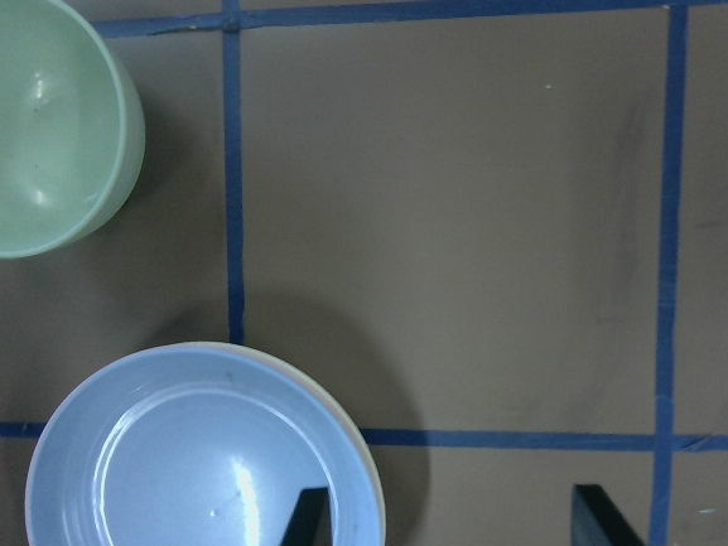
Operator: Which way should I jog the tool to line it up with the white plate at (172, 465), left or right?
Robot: Left.
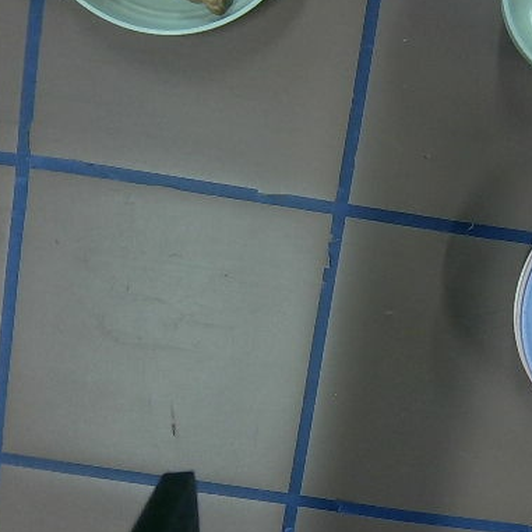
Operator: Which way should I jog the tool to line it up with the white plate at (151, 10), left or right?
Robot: Left.
